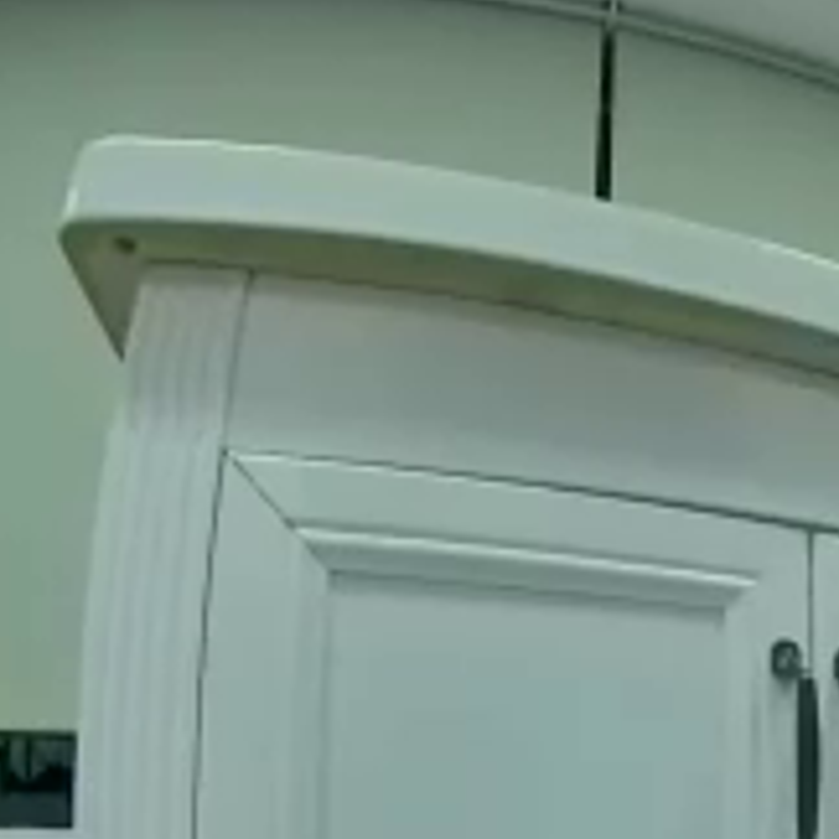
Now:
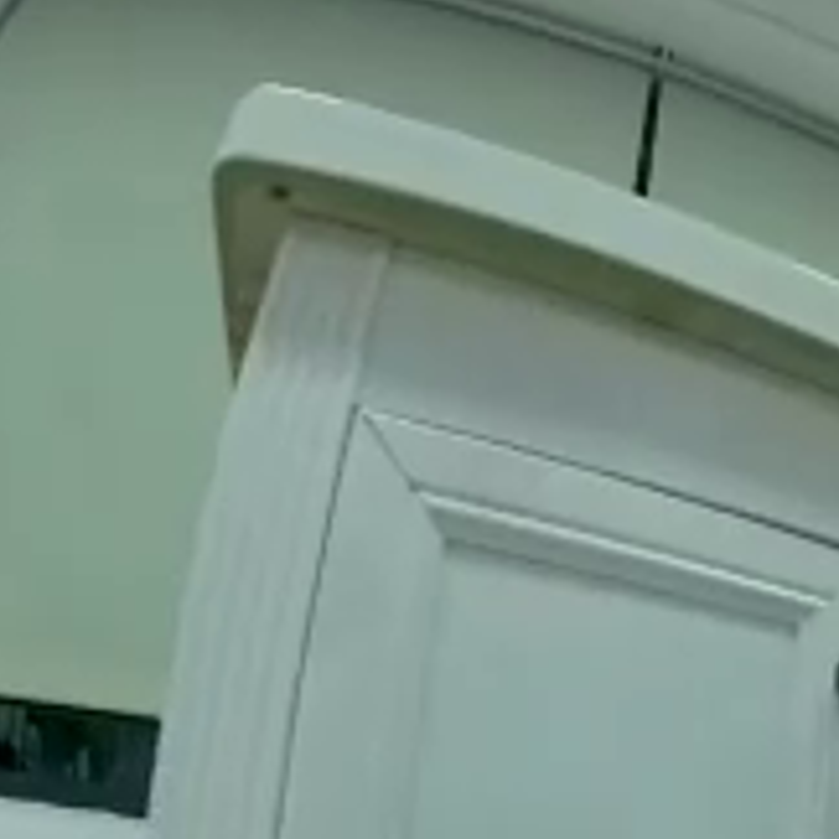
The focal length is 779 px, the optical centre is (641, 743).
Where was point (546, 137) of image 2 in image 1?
[491, 110]
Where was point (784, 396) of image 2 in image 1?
[692, 365]
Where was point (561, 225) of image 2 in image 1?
[423, 230]
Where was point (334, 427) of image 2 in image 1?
[204, 473]
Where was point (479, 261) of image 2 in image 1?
[343, 276]
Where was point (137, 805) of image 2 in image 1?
hidden
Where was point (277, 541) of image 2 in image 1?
[165, 598]
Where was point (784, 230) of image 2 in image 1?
[759, 170]
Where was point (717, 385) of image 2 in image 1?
[614, 365]
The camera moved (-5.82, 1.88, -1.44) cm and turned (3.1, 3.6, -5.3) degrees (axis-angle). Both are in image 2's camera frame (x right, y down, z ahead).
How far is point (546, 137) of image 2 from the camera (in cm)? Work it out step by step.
Same point in image 1: (491, 110)
Lens distortion: too large to triangulate
Depth: about 161.2 cm
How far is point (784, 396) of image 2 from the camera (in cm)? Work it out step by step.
Same point in image 1: (692, 365)
Lens distortion: too large to triangulate
Depth: about 39.7 cm
